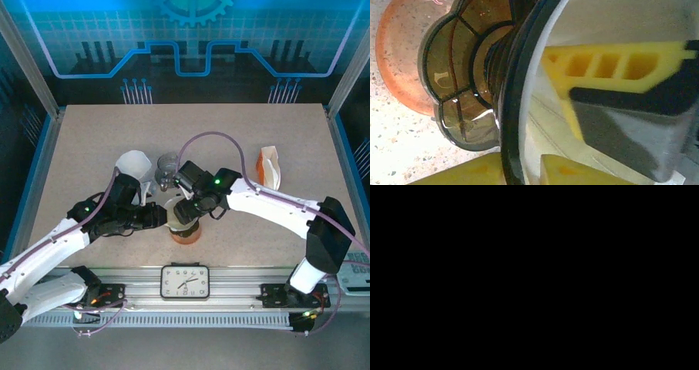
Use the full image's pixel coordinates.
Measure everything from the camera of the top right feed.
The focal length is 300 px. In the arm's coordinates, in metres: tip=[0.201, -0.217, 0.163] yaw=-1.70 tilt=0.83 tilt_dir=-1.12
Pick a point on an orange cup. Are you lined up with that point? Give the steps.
Orange cup: pixel (400, 52)
Where the gripper would land, going straight down: (522, 169)
Error right in the image ≈ 0.016 m, after correcting for the viewing angle (in raw pixels, the point is left of the landing spot)
Error up in the image ≈ 0.032 m
Image right, in the arm's axes = (cos(yaw), sin(yaw)) = (cos(-1.70), sin(-1.70)) = (-0.129, -0.992)
Image up, in the arm's axes = (-sin(yaw), cos(yaw)) = (0.992, -0.129)
Move = error right * image right + error up * image up = 0.016 * (-0.129, -0.992) + 0.032 * (0.992, -0.129) = (0.030, -0.020) m
Goal = tip + move = (0.201, -0.217) + (0.030, -0.020) = (0.231, -0.237) m
Distance to move = sqrt(0.030^2 + (-0.020)^2) = 0.036 m
Lined up (within 0.02 m)? 0.036 >= 0.02, so no
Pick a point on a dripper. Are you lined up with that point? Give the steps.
Dripper: pixel (466, 75)
Where the gripper would land, going straight down: (522, 169)
Error right in the image ≈ 0.017 m, after correcting for the viewing angle (in raw pixels, the point is left of the landing spot)
Error up in the image ≈ 0.023 m
Image right, in the arm's axes = (cos(yaw), sin(yaw)) = (cos(-1.70), sin(-1.70)) = (-0.129, -0.992)
Image up, in the arm's axes = (-sin(yaw), cos(yaw)) = (0.992, -0.129)
Move = error right * image right + error up * image up = 0.017 * (-0.129, -0.992) + 0.023 * (0.992, -0.129) = (0.021, -0.020) m
Goal = tip + move = (0.201, -0.217) + (0.021, -0.020) = (0.222, -0.237) m
Distance to move = sqrt(0.021^2 + (-0.020)^2) = 0.029 m
Lined up (within 0.02 m)? 0.029 >= 0.02, so no
